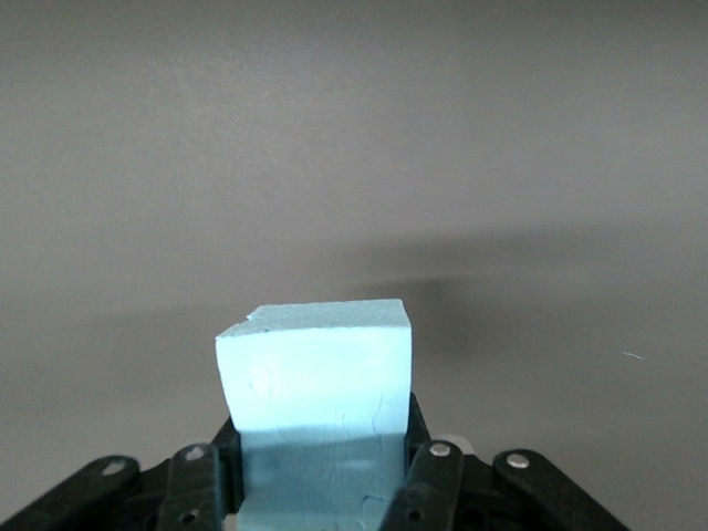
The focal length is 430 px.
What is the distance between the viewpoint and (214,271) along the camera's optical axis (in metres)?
0.344

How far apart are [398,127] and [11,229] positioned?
1.033 feet

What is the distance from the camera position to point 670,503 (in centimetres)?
38.5

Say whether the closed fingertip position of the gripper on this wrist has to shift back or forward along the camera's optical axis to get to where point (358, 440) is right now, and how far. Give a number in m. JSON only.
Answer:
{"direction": "back", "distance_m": 0.033}

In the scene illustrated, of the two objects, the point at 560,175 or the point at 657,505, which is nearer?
the point at 560,175

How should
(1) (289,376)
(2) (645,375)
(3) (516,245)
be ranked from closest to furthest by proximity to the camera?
(1) (289,376) < (3) (516,245) < (2) (645,375)

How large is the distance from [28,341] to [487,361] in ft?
1.264

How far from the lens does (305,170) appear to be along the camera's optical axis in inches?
12.90

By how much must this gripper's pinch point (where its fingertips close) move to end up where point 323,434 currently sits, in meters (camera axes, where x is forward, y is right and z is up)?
(-0.034, 0.000, 0.012)

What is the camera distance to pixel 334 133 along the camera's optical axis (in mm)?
322

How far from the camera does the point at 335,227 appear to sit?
336 millimetres

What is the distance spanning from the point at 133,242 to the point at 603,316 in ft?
1.265

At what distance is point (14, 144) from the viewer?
0.324m

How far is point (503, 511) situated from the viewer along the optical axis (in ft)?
0.336

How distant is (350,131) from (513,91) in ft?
0.408

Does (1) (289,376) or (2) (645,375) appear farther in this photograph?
(2) (645,375)

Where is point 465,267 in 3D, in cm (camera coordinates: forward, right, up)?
(34.2, 8.6, 0.2)

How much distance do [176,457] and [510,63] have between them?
0.324 m

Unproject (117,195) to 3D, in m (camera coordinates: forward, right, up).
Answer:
(0.332, -0.187, 0.058)

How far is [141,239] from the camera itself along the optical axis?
339 millimetres

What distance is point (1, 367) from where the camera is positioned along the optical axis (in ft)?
1.185

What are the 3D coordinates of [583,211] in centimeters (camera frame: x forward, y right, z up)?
(33.3, 17.7, 4.6)

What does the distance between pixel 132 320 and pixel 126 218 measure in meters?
0.084

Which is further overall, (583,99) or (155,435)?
(155,435)

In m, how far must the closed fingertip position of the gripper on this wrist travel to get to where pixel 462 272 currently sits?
0.211

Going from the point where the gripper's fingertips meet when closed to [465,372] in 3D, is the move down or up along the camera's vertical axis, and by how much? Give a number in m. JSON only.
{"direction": "down", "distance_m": 0.024}

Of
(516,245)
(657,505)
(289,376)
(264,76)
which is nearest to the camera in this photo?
(289,376)
